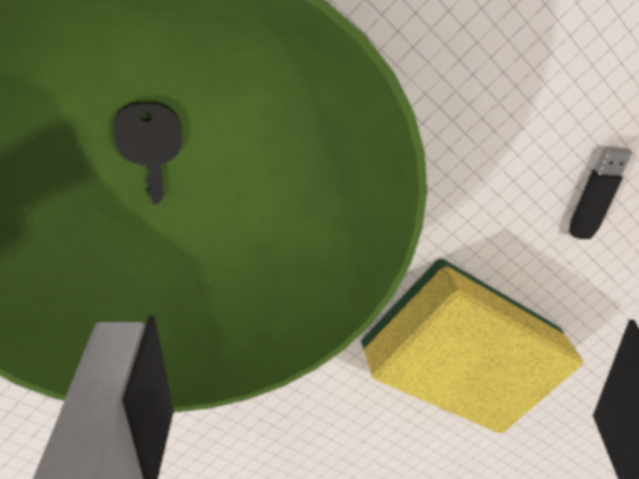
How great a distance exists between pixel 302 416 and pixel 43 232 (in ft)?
0.580

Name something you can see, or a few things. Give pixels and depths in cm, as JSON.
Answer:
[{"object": "plug", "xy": [599, 192], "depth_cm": 30.2}, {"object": "bowl", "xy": [243, 188], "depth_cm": 27.5}, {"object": "key", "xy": [148, 139], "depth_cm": 25.2}, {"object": "sponge", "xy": [469, 349], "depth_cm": 31.9}]

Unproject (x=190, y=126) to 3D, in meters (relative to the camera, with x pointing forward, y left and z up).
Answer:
(0.256, 0.050, 0.044)

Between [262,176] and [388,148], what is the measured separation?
62 mm

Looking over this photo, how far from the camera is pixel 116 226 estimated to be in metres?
0.274

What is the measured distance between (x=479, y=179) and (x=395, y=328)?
82 mm

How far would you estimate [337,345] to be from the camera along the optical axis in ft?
0.866

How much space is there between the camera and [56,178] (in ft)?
0.841

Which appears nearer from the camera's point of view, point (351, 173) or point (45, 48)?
point (45, 48)

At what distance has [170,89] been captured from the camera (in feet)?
0.807

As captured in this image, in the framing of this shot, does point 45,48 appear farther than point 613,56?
No

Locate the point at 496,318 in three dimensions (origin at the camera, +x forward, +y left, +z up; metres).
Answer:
(0.310, -0.083, -0.037)

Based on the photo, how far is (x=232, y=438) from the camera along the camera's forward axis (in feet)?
1.204

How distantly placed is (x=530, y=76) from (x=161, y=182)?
15.6cm

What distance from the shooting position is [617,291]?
1.165 ft

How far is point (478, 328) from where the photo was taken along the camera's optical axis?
31.2 cm

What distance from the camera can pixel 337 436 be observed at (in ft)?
1.254
